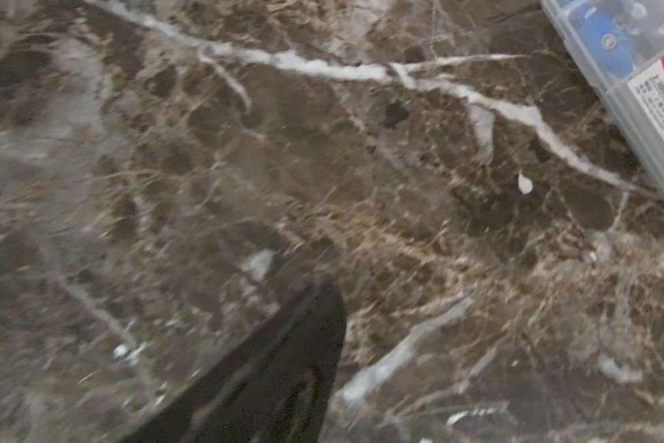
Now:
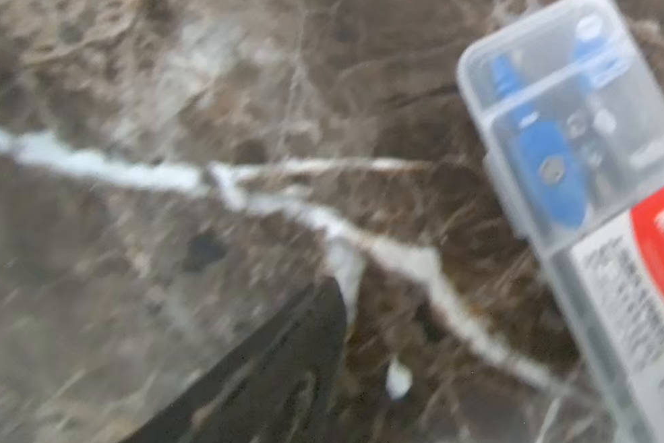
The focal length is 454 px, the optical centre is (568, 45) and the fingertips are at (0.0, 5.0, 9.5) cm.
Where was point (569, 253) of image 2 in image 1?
[626, 86]
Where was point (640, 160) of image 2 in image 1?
out of view
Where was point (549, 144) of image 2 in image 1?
[605, 26]
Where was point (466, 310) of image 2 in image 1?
[561, 141]
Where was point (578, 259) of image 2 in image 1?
[632, 89]
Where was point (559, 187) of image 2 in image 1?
[614, 50]
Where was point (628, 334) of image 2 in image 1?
out of view
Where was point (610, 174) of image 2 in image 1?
[645, 41]
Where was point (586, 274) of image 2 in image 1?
[638, 96]
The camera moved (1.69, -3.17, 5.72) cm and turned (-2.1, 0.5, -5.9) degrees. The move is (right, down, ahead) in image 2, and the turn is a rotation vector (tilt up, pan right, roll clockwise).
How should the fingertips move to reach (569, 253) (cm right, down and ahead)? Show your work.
Match in image 1: (626, 86)
Lens distortion: small
With the camera's turn undone = (626, 86) rotated by (2.1, -0.5, 5.9) degrees = (618, 75)
Shift in y = 75 - 253 = -178 px
Pixels from centre = 75 - 45 = 30 px
Depth = (focal length · move down - pixels from centre · move ahead) / shift = (454 · (-3.17) - 30 · 5.72) / (-178) = (-1439.18 - 171.6) / (-178) = -1610.78 / (-178) = 9.0 cm
Right of the camera ≈ 0.0 cm
Down from the camera ≈ 3.9 cm
Offset = (right, down, depth) - fingertips = (0.0, 3.9, 9.0) - (0.0, 5.0, 9.5) = (0.0, -1.1, -0.5) cm
If I closed now, would that point be between the fingertips? maybe
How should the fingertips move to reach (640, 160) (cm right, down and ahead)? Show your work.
Match in image 1: out of view, so can't triangulate
Estimated depth ≈ 10.4 cm
Right of the camera = (x - centre x) · depth / focal length = (640 - 568) · 10.4 / 454 = 1.6 cm
Down from the camera = (y - centre y) · depth / focal length = (160 - 45) · 10.4 / 454 = 2.6 cm
Offset = (right, down, depth) - fingertips = (1.6, 2.6, 10.4) - (0.0, 5.0, 9.5) = (1.6, -2.4, 0.9) cm
If I closed now, would that point be between the fingertips? no
